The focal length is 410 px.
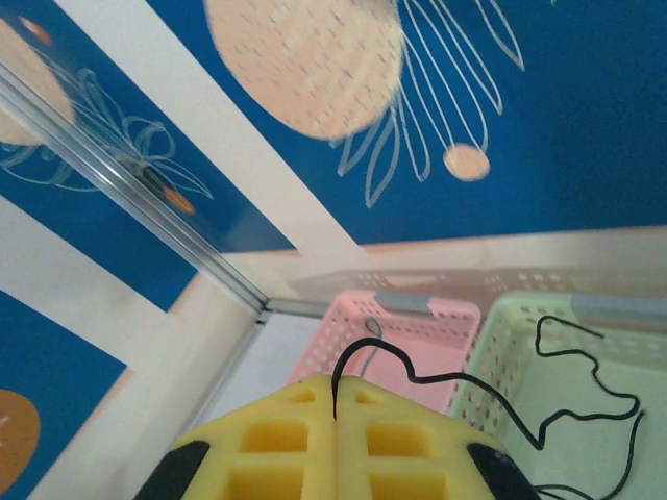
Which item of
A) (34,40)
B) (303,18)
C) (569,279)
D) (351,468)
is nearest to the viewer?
(351,468)

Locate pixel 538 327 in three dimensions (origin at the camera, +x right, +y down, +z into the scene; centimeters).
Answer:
(19.1, 7.2, 37.6)

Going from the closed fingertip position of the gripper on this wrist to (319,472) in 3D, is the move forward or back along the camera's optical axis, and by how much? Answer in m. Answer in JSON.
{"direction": "back", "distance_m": 0.037}

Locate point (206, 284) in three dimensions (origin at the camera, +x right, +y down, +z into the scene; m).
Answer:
(-0.243, 0.068, 0.799)

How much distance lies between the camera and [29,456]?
1.988 feet

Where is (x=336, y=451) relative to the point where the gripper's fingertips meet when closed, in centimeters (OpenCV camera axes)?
(-0.1, -0.3, -3.2)

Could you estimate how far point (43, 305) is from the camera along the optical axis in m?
0.621

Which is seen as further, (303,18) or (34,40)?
(34,40)

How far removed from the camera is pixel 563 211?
31.2cm

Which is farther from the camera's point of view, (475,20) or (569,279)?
(569,279)

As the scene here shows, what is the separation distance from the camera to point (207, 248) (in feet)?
2.540

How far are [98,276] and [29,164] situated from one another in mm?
197

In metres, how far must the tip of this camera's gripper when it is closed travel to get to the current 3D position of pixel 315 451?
0.033

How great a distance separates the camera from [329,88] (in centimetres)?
32.6

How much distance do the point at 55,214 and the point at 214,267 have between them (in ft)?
0.893

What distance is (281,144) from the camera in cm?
41.5

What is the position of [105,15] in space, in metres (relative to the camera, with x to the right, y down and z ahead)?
(-0.215, -0.224, 0.387)

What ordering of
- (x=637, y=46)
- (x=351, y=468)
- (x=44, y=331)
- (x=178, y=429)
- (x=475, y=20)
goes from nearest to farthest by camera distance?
(x=351, y=468) < (x=637, y=46) < (x=475, y=20) < (x=44, y=331) < (x=178, y=429)

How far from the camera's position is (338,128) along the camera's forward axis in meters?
0.358

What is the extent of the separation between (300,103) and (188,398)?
627 millimetres

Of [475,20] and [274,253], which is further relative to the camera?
[274,253]

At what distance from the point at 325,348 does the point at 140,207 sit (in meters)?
0.421

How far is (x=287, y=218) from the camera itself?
1.760ft

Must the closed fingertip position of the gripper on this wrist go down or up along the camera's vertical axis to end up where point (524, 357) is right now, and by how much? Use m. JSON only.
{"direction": "down", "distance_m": 0.072}

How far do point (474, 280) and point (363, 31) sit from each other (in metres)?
0.282

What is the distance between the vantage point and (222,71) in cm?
37.1

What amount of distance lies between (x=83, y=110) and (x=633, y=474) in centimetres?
73.1
